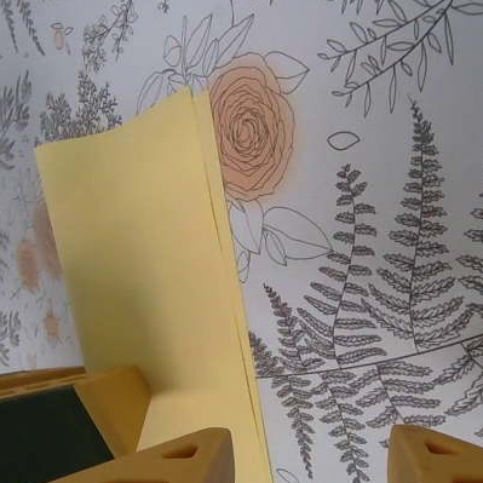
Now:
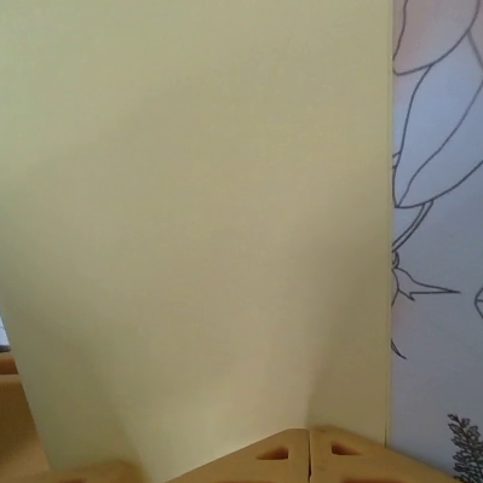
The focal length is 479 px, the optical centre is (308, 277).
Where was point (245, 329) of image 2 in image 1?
[165, 330]
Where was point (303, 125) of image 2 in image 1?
[169, 223]
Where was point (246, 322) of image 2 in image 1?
[165, 325]
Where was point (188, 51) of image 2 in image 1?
[124, 205]
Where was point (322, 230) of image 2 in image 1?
[184, 266]
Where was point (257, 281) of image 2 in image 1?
[166, 301]
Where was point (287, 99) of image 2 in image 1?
[162, 215]
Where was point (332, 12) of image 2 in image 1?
[170, 180]
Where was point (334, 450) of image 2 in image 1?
on the gripper
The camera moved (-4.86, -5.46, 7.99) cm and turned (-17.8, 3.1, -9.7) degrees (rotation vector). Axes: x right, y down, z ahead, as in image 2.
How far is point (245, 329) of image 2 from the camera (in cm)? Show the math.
In image 1: (165, 330)
Lens distortion: small
Without the rotation = (165, 330) rotated by (17.8, -3.1, 9.7) degrees = (138, 151)
Shift in y = 151 - 329 = -178 px
Pixels from centre = 151 - 277 = -126 px
Depth = (focal length * move down - pixels from centre * move ahead) / shift = (479 * (-5.46) - (-126) * 7.99) / (-178) = (-2615.34 - (-1006.74)) / (-178) = -1608.6 / (-178) = 9.0 cm
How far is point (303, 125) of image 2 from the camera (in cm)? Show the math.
In image 1: (169, 223)
Lens distortion: small
Without the rotation = (169, 223) rotated by (17.8, -3.1, 9.7) degrees = (151, 31)
Shift in x = 151 - 303 = -152 px
Pixels from centre = 151 - 308 = -157 px
Depth = (focal length * move right - pixels from centre * move ahead) / shift = (479 * (-4.86) - (-157) * 7.99) / (-152) = (-2327.94 - (-1254.43)) / (-152) = -1073.51 / (-152) = 7.1 cm
